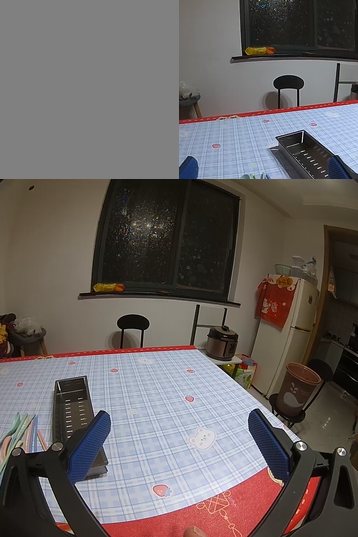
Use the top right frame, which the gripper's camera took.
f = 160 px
Pick the farther one: point x=282, y=11 or the worktop at pixel x=216, y=160.
(a) point x=282, y=11
(b) the worktop at pixel x=216, y=160
(a) point x=282, y=11
please estimate depth for point x=278, y=6
(a) 3.7 m
(b) 0.9 m
(c) 2.3 m
(d) 1.4 m
(d) 1.4 m
In this picture, how far from the camera is point x=304, y=47?
(a) 1.6 m
(b) 0.8 m
(c) 0.4 m
(d) 0.2 m
(a) 1.6 m
Tell me the distance between the camera and point x=203, y=51.
(a) 1.8 m
(b) 1.2 m
(c) 2.7 m
(b) 1.2 m
